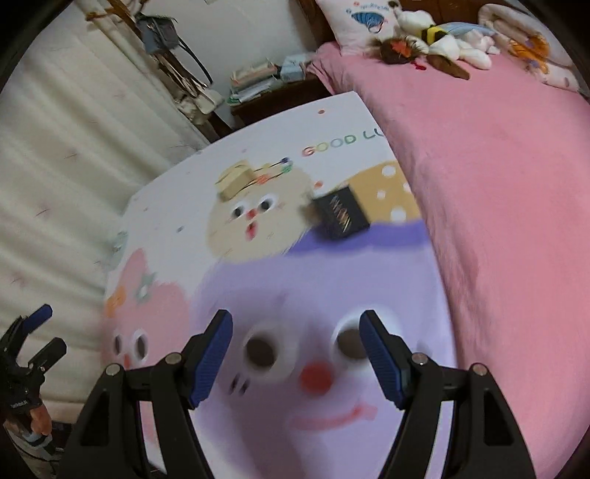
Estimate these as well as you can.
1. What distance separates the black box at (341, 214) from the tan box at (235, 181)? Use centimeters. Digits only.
16.9
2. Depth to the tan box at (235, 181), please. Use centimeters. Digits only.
31.0
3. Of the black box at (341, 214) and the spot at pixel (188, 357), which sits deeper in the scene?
black box at (341, 214)
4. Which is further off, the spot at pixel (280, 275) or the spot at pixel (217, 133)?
spot at pixel (217, 133)
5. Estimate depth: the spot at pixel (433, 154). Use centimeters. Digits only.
37.4
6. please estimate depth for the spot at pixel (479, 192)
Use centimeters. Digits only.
31.2
